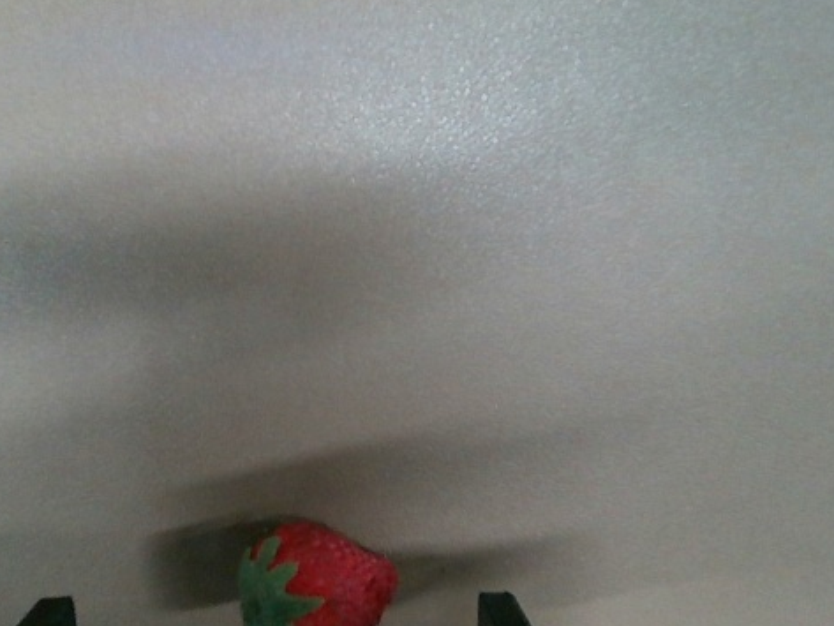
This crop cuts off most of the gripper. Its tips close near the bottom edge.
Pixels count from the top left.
Give the horizontal offset in the image from the fingertips to the strawberry at (316, 593). Answer in meters.
Answer:
right 0.01
